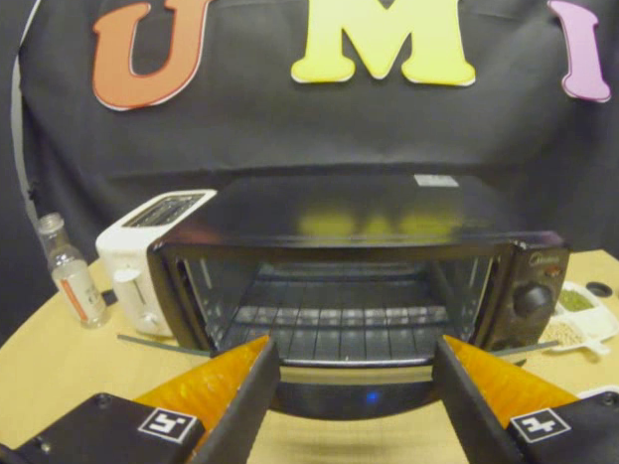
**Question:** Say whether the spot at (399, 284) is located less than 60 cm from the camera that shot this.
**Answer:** yes

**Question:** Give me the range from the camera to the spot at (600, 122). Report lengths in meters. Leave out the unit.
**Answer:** 0.458

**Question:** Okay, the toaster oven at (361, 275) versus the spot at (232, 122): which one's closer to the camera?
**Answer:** toaster oven at (361, 275)

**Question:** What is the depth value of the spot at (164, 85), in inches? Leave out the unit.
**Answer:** 21.0

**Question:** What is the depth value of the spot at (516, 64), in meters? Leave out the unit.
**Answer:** 0.458

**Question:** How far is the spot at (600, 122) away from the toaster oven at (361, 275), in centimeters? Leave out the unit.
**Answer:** 68.8

